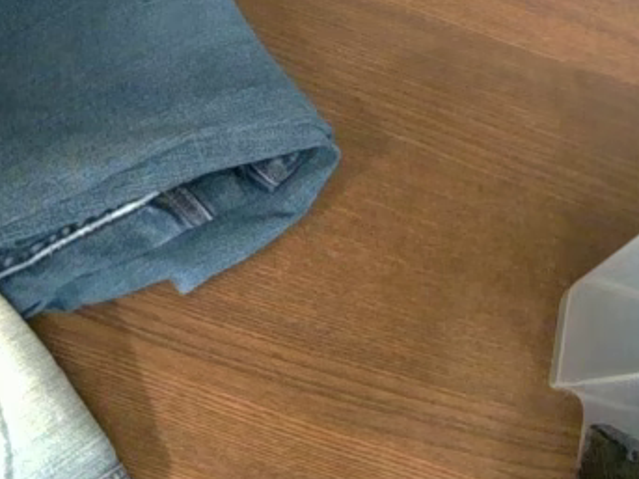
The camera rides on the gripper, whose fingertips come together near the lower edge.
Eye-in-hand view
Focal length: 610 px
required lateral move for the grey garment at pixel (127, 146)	left
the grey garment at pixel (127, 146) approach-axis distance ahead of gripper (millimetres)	213
